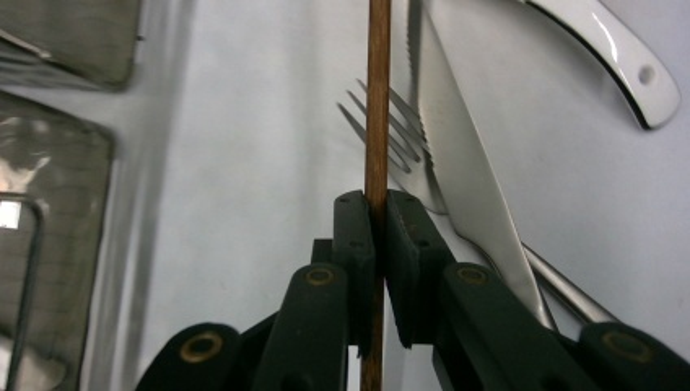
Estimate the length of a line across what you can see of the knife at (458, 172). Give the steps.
Physical span ≈ 2.0 cm
Endpoints: (439, 180), (487, 161)
Span in the image = √((487 − 439)² + (180 − 161)²) = 52 px
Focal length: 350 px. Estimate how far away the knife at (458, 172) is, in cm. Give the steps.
Distance from the camera = focal length × physical span / span in the image = 350 × 2.0 / 52 = 13.5 cm
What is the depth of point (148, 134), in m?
0.152
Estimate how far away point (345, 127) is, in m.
0.144
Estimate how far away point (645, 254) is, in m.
0.130
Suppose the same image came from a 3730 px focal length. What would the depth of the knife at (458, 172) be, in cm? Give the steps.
Distance from the camera = focal length × physical span / span in the image = 3730 × 2.0 / 52 = 143.5 cm
